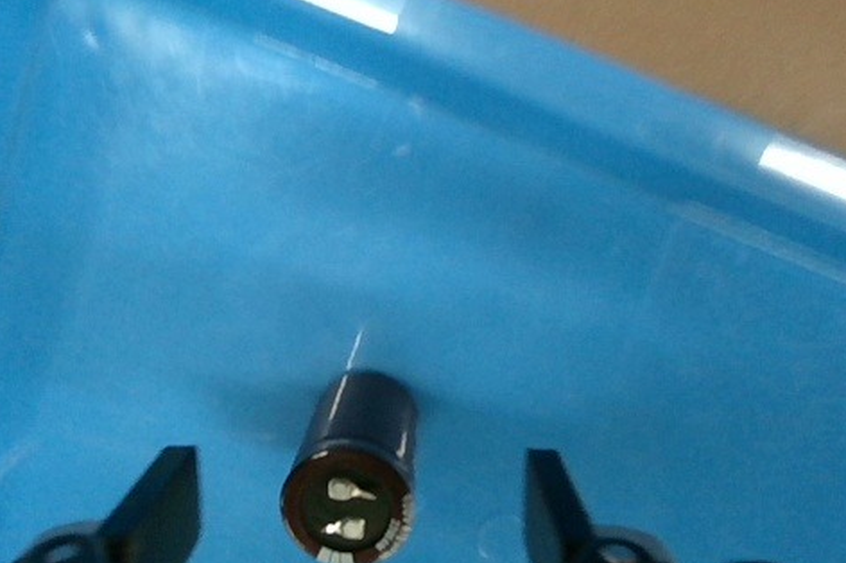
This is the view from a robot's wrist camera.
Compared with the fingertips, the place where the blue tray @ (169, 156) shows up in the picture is higher.
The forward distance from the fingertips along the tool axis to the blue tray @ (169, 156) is 3 cm.
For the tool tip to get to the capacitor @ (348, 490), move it 0 cm to the left, 1 cm up and 1 cm back.
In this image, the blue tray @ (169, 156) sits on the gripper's left.
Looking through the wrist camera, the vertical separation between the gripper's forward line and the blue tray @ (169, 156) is 8 cm up.
